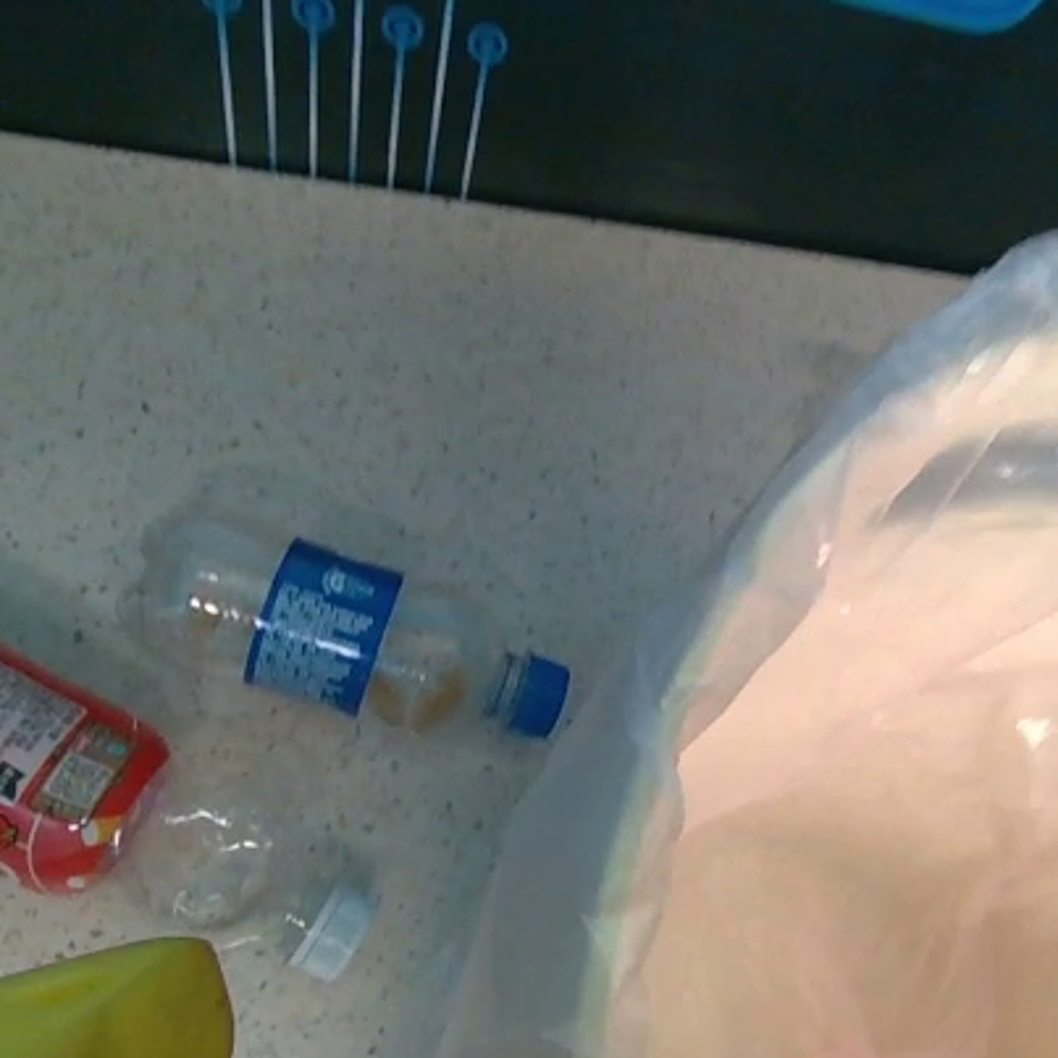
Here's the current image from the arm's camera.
Query: Can you estimate how long the blue-labelled bottle is?
Result: about 15.6cm
Query: For my lab report, what is the width of the blue-labelled bottle?
Result: about 5.1cm
Query: How far does the camera sit from the blue-labelled bottle?
Result: about 35.3cm
Query: What is the depth value of the draped bag liner?
Result: about 39.2cm
